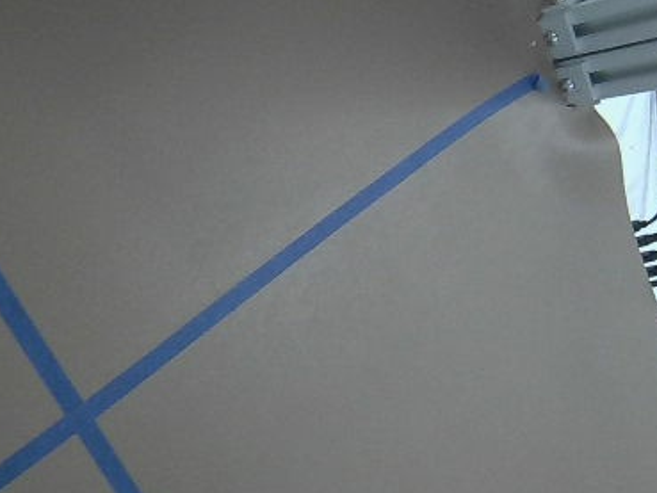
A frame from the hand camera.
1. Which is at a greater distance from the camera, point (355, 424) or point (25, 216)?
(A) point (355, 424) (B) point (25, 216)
(A)
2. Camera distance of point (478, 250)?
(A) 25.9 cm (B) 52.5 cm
(B)
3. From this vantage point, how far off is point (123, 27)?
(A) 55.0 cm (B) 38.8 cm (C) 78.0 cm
(B)
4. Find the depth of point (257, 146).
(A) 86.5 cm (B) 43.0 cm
(B)
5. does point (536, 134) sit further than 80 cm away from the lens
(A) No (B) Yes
(A)
